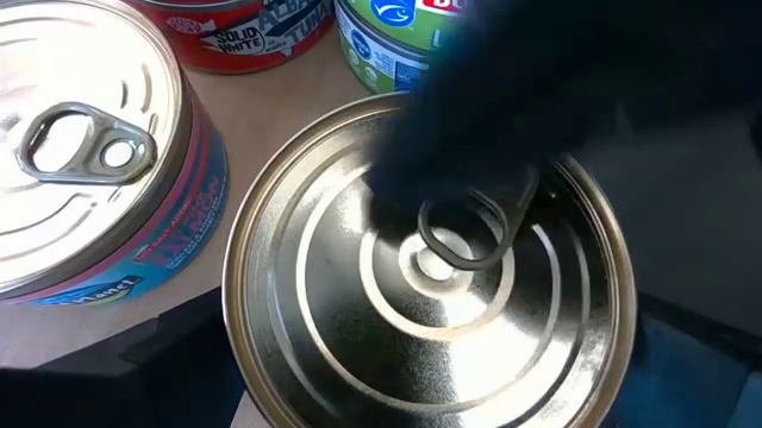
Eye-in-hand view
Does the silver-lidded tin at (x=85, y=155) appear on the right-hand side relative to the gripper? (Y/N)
N
